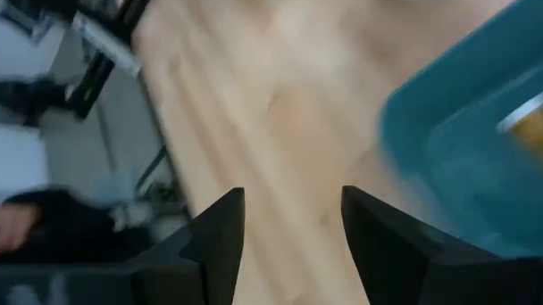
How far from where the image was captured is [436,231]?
70mm

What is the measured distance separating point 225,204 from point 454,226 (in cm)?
19.5

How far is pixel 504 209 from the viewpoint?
0.21 meters

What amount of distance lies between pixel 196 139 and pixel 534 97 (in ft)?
1.30

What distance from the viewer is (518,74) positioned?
8.15 inches

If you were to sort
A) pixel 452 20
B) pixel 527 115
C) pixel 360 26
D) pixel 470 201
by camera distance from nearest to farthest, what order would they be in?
pixel 527 115 → pixel 470 201 → pixel 452 20 → pixel 360 26

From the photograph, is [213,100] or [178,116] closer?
[213,100]

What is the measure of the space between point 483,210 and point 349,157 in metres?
0.12

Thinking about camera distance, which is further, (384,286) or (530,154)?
(530,154)

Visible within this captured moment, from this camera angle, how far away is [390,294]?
7.3 cm

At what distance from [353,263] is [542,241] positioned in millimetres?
139

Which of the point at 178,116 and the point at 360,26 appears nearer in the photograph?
the point at 360,26

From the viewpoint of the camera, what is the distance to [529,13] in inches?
6.37

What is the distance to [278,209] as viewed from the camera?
33.8cm

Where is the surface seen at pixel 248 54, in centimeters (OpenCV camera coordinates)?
(-3.2, -13.7, 41.1)

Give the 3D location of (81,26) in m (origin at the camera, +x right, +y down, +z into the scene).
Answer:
(-0.374, -0.249, 0.571)

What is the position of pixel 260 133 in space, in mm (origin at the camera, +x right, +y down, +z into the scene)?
(-14, -25, 374)

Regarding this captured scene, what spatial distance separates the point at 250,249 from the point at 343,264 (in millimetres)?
122

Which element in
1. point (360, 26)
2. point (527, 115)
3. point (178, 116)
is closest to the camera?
point (527, 115)

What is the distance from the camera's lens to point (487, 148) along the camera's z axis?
8.62 inches

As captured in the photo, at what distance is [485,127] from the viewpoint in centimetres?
22.1

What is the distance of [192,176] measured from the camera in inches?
17.72

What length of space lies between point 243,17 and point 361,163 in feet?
0.95
